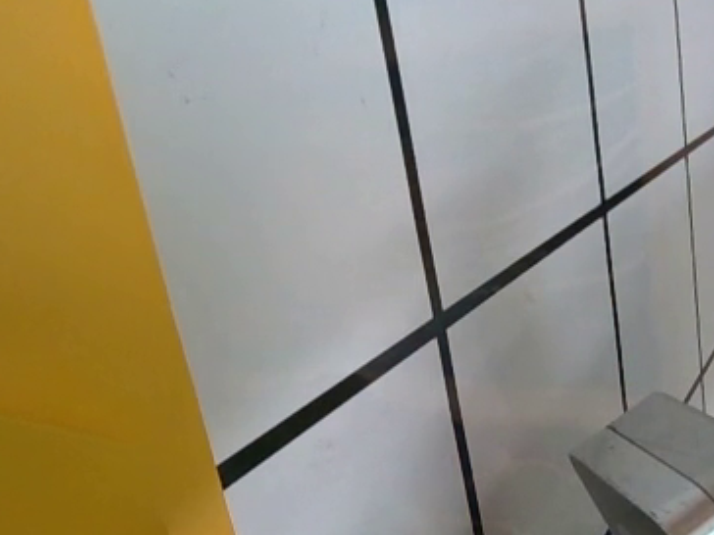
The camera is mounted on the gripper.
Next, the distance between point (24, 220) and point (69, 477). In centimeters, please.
about 2.9 centimeters
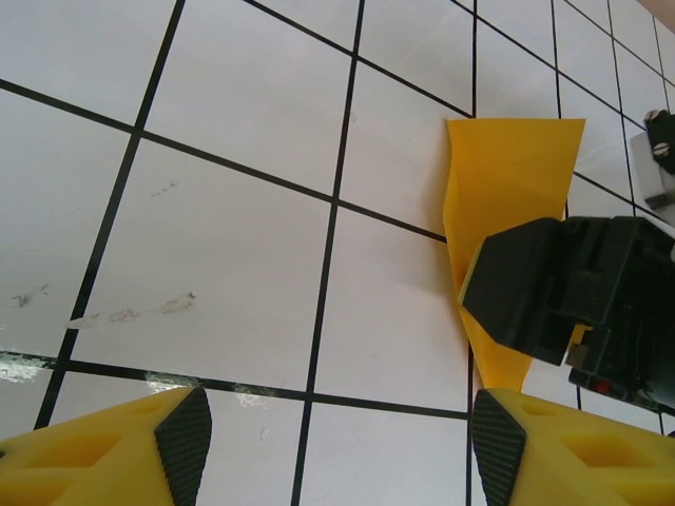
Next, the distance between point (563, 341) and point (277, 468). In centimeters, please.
about 13.3 centimeters
